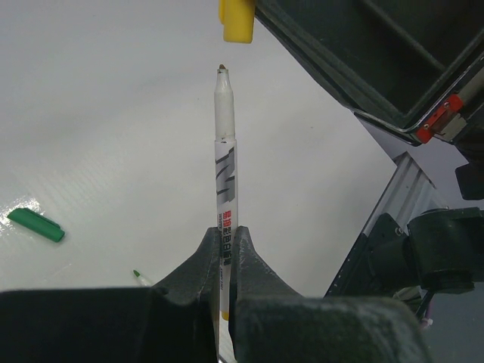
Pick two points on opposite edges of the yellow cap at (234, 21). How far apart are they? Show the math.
Actual size ≈ 1.1 cm
Edges: (221, 21), (253, 21)
Size in the image = 253 − 221 = 32 px
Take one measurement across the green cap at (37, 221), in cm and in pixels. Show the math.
Actual size ≈ 1.4 cm
Edges: (33, 231), (41, 215)
Size in the image = √((41 − 33)² + (231 − 215)²) = 18 px
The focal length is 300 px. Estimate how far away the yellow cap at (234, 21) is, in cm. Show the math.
Depth = focal length × actual size / size in the image = 300 × 1.1 / 32 = 10.3 cm
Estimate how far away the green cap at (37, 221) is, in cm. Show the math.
Depth = focal length × actual size / size in the image = 300 × 1.4 / 18 = 23.3 cm
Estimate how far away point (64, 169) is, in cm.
27.5
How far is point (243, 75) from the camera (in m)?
0.461
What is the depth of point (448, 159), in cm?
56.7
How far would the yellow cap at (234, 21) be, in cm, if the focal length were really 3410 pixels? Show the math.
Depth = focal length × actual size / size in the image = 3410 × 1.1 / 32 = 117.2 cm
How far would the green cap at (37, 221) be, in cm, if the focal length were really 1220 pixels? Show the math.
Depth = focal length × actual size / size in the image = 1220 × 1.4 / 18 = 94.9 cm
